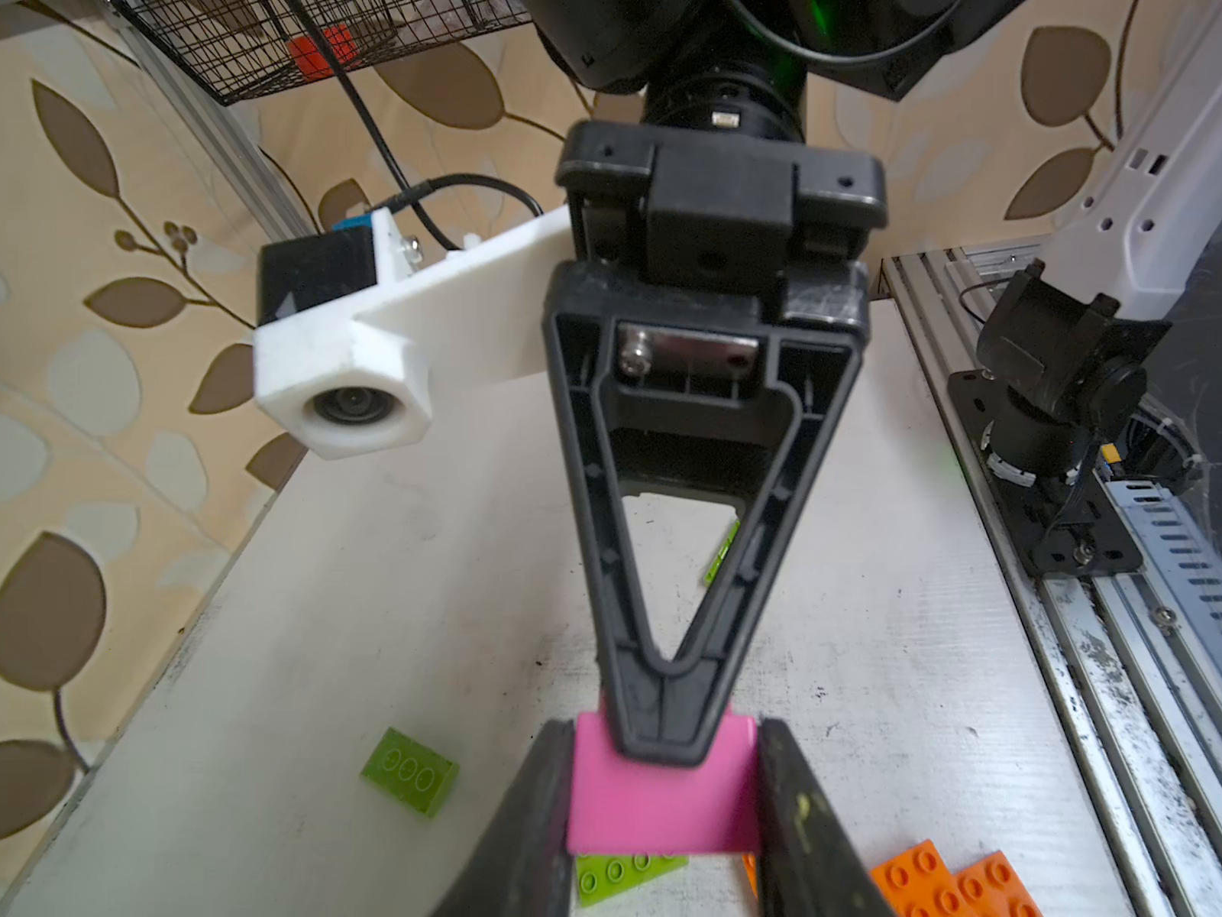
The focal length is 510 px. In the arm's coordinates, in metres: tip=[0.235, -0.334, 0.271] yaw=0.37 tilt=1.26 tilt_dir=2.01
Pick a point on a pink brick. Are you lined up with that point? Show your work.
Pink brick: pixel (662, 803)
Spot straight below the gripper: (664, 747)
Offset right in the picture: about 0.001 m
Offset up in the picture: about -0.010 m
Picture right, in the arm's axes = (cos(yaw), sin(yaw)) = (cos(0.37), sin(0.37)) = (0.932, 0.362)
Picture up, in the arm's axes = (-sin(yaw), cos(yaw)) = (-0.362, 0.932)
Move = offset right * picture right + offset up * picture up = 0.001 * (0.932, 0.362) + (-0.010) * (-0.362, 0.932) = (0.005, -0.009) m
New position = tip + move = (0.235, -0.334) + (0.005, -0.009) = (0.240, -0.343) m
Length of the move = sqrt(0.005^2 + (-0.009)^2) = 0.010 m
Lined up (within 0.02 m)? 0.010 < 0.02, so yes
